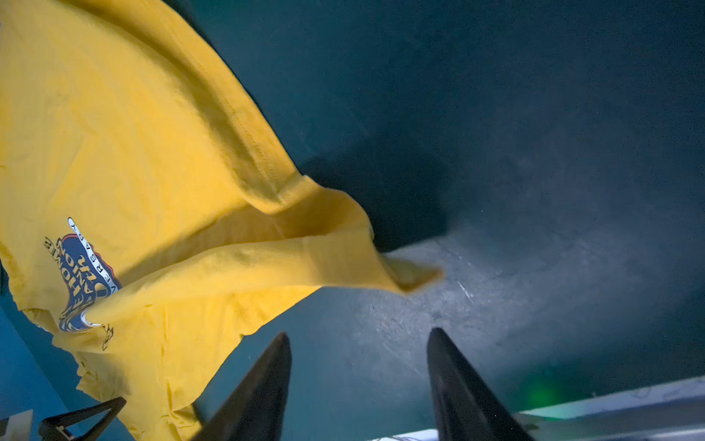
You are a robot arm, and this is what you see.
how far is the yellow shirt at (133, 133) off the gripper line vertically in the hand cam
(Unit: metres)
0.046 m up
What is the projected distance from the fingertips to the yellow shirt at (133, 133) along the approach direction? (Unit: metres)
0.157 m
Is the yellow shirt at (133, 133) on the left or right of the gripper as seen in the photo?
Left
